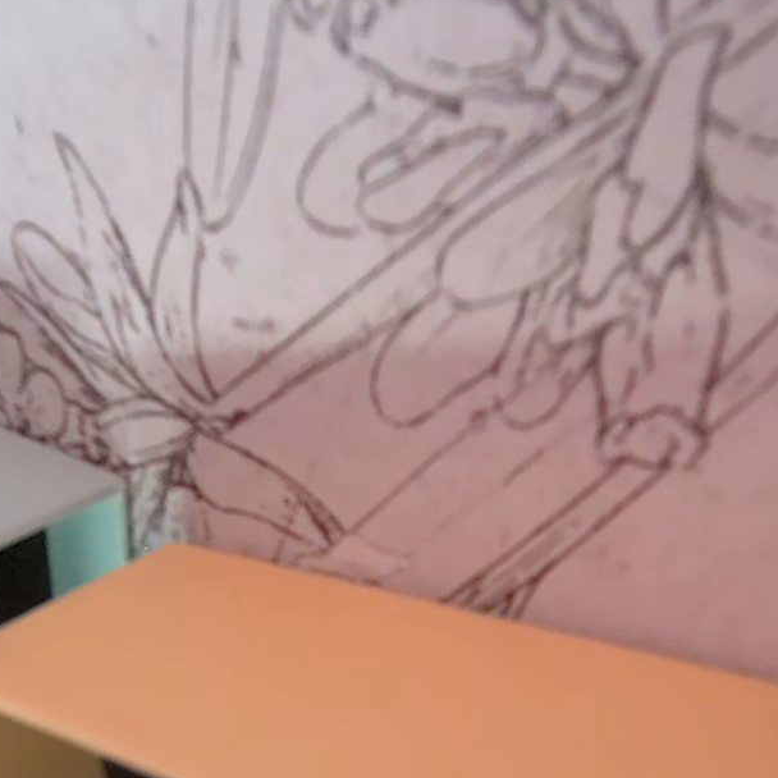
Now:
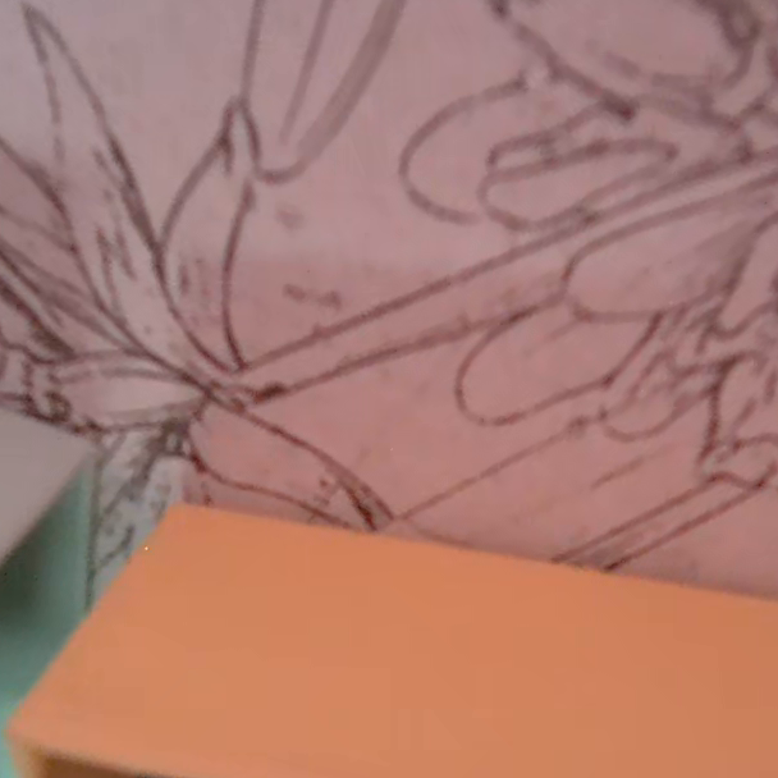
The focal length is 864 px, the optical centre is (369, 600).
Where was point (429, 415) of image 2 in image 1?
[356, 424]
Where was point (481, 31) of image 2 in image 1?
[334, 69]
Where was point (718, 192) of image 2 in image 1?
[548, 162]
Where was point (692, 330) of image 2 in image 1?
[558, 304]
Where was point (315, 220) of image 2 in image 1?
[246, 258]
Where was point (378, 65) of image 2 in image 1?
[269, 118]
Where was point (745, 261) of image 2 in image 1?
[590, 224]
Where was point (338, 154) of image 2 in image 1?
[253, 197]
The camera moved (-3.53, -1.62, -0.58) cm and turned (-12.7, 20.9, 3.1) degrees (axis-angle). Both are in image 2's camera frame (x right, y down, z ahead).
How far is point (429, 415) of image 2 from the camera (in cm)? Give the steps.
Match in image 1: (356, 424)
Lens distortion: small, but non-square pixels can throw off triangulation
Depth ≈ 7.5 cm
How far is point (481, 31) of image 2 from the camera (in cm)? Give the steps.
Match in image 1: (334, 69)
Lens distortion: small, but non-square pixels can throw off triangulation
Depth ≈ 5.8 cm
